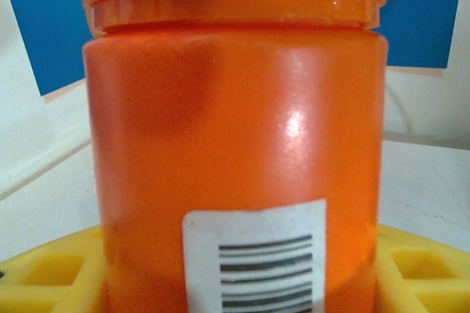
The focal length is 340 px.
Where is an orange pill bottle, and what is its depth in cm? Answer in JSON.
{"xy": [235, 125], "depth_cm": 4.7}
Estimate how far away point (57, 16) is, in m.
0.630
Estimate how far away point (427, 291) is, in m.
0.056
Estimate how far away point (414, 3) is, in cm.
57.3
